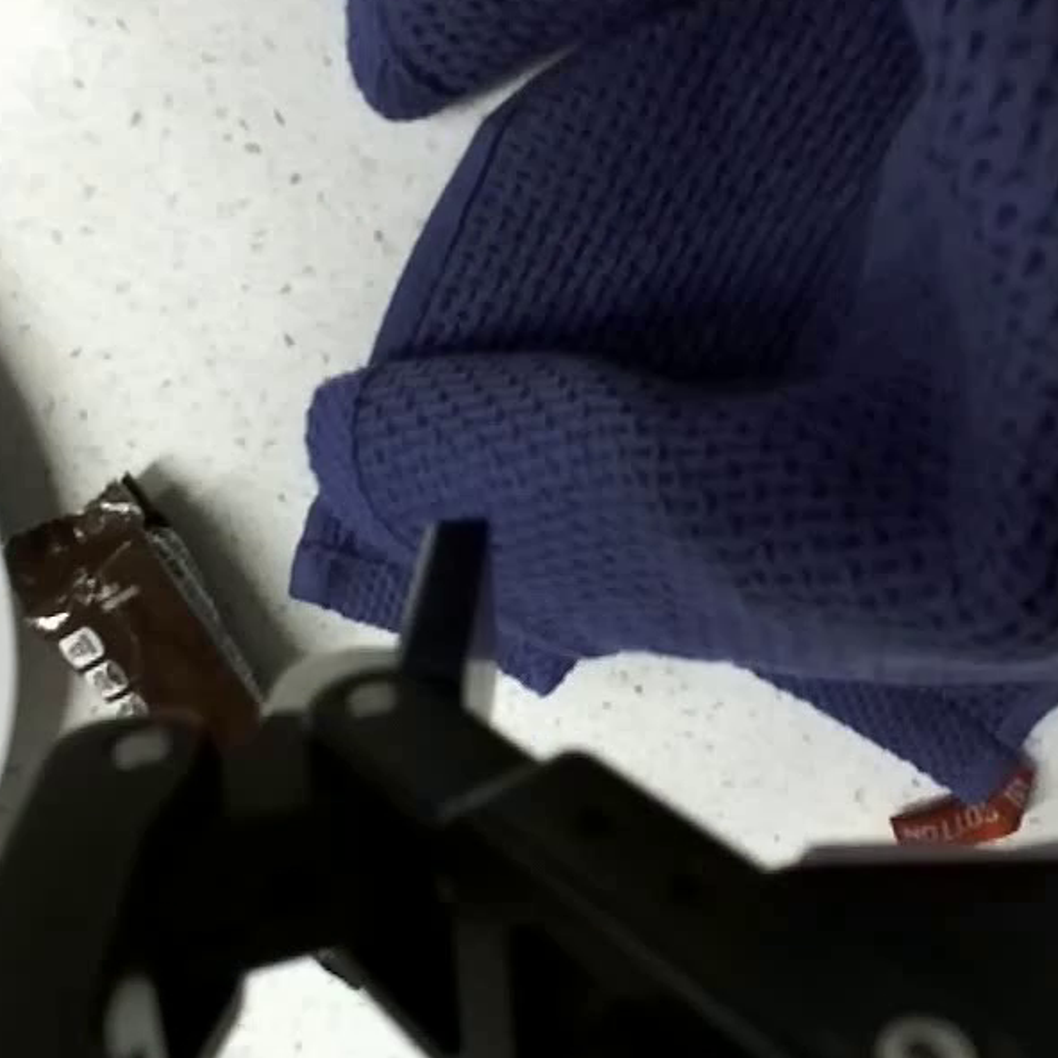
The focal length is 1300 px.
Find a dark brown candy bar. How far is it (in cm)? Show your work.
Pixel: (115, 603)
Edge pixels: (73, 668), (206, 595)
Apparent span = √((206 - 73)² + (668 - 595)²) = 152 px
True span ≈ 3.0 cm
Distance from the camera = focal length × true span / apparent span = 1300 × 3.0 / 152 = 25.7 cm
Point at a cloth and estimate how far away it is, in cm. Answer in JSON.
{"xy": [949, 16], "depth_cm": 13.0}
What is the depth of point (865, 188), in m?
0.247
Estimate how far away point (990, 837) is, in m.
0.308
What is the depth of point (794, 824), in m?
0.315
